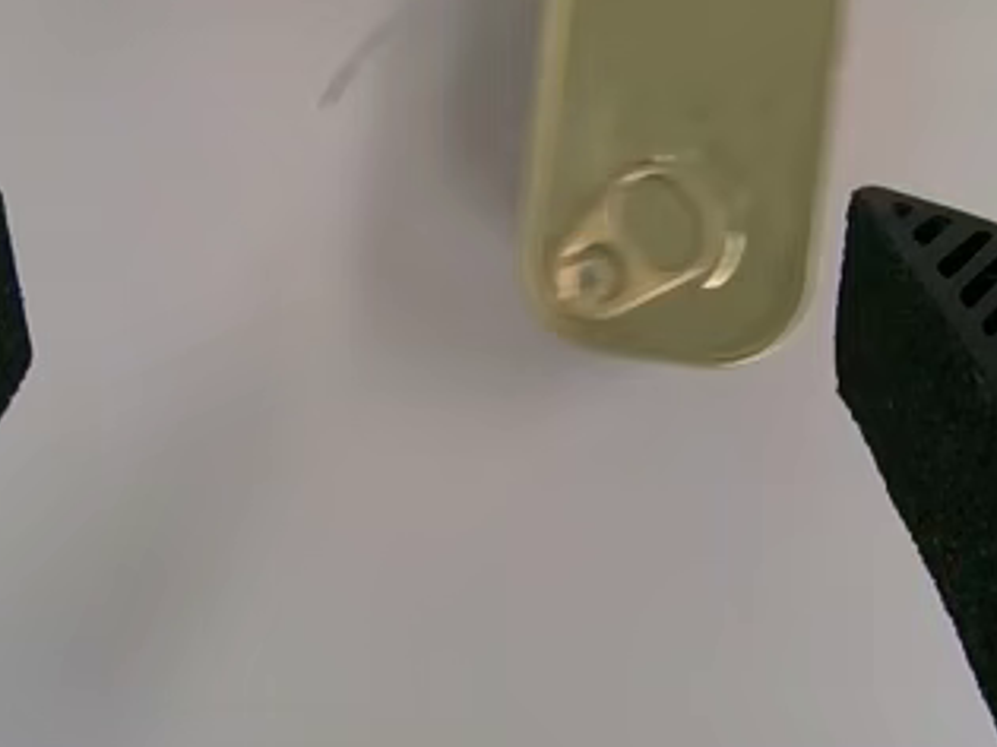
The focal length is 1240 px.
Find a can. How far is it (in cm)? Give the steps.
Location: (678, 137)
Edges: (536, 83), (828, 115)
Size in the image = √((828 - 536)² + (115 - 83)²) = 294 px
Physical size ≈ 5.5 cm
Distance = focal length × physical size / size in the image = 1240 × 5.5 / 294 = 23.2 cm
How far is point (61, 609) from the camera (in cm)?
29.3
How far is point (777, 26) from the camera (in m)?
0.229
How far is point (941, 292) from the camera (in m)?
0.107
